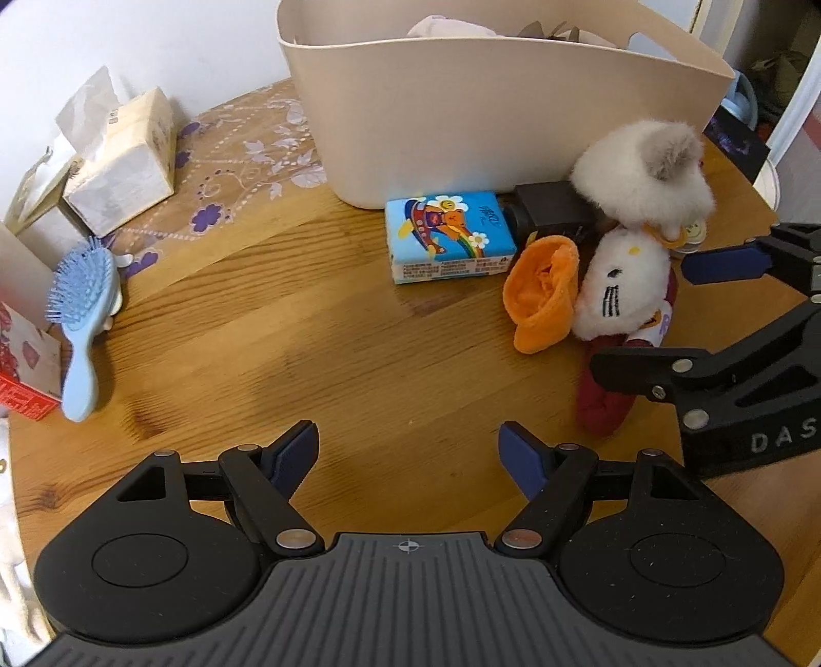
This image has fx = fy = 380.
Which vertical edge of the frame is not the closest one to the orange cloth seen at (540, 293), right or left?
Left.
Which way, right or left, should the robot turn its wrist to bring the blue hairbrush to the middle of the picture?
Left.
